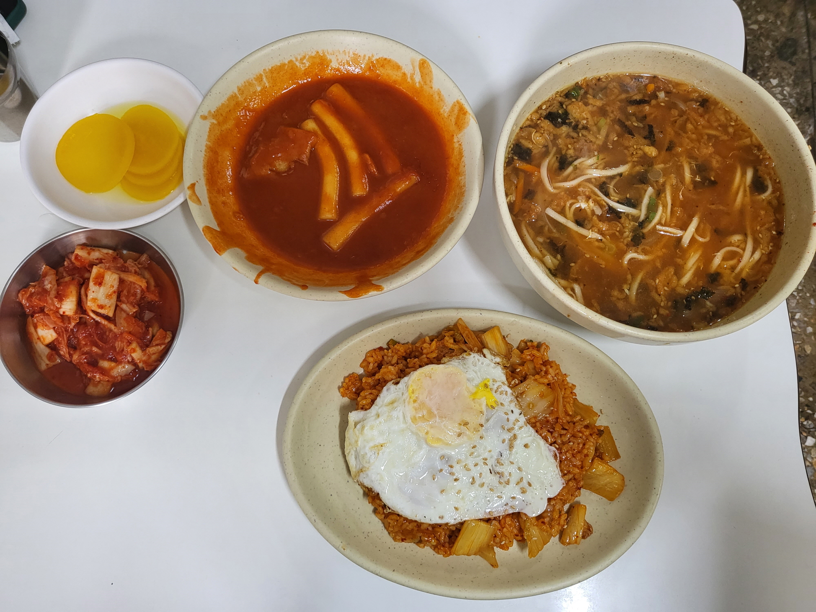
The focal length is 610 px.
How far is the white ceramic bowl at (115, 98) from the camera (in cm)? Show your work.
Edges: (23, 129), (186, 129)
Physical span ≈ 12.0 cm
Apparent span = 186 − 23 = 163 px
Distance from the camera = focal length × physical span / apparent span = 610 × 12.0 / 163 = 44.9 cm
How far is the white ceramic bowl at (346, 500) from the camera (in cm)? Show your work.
Edges: (281, 453), (662, 453)
Physical span ≈ 24.8 cm
Apparent span = 662 − 281 = 381 px
Distance from the camera = focal length × physical span / apparent span = 610 × 24.8 / 381 = 39.7 cm
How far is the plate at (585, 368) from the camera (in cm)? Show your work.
Edges: (281, 453), (662, 453)
Physical span ≈ 24.8 cm
Apparent span = 662 − 281 = 381 px
Distance from the camera = focal length × physical span / apparent span = 610 × 24.8 / 381 = 39.7 cm
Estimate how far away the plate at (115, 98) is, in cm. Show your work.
Edges: (22, 129), (186, 129)
Physical span ≈ 12.0 cm
Apparent span = 186 − 22 = 164 px
Distance from the camera = focal length × physical span / apparent span = 610 × 12.0 / 164 = 44.6 cm
